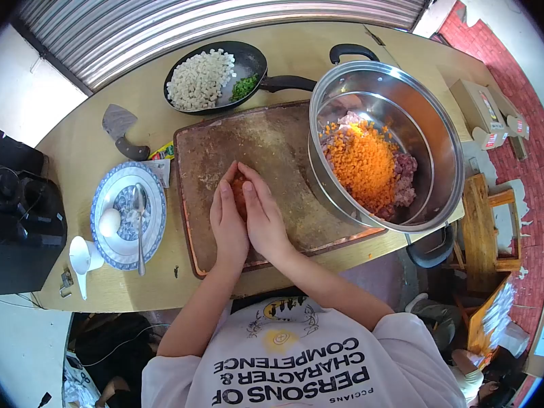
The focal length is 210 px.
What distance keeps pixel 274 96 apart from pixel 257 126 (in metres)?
0.096

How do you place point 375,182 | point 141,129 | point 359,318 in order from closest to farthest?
point 359,318 → point 375,182 → point 141,129

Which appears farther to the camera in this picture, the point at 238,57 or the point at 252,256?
the point at 238,57

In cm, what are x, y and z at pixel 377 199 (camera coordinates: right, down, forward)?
(18.3, -0.8, 32.8)

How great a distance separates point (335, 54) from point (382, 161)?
19.0 centimetres

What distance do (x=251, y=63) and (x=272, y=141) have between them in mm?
237

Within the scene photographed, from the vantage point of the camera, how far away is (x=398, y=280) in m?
1.298

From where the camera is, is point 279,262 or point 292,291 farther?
point 292,291

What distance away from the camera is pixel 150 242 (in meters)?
0.342

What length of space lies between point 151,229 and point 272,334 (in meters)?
0.289

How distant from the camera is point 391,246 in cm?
35.6

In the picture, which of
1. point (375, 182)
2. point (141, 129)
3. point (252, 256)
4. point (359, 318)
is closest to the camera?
point (359, 318)

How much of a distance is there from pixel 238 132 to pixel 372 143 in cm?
24.5

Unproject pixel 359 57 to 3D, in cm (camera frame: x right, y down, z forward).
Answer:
(14.3, -23.9, 25.6)

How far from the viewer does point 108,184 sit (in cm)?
36.0

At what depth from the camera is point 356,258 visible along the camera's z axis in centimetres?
35.4

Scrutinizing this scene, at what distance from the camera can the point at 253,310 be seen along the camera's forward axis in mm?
351

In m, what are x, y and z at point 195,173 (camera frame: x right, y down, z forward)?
(-0.143, -0.057, 0.368)

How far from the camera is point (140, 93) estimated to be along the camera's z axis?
1.405ft

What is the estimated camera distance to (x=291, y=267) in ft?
0.908

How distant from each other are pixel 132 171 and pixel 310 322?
0.443 m

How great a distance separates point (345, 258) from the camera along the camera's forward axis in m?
0.355

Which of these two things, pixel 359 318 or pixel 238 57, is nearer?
pixel 359 318
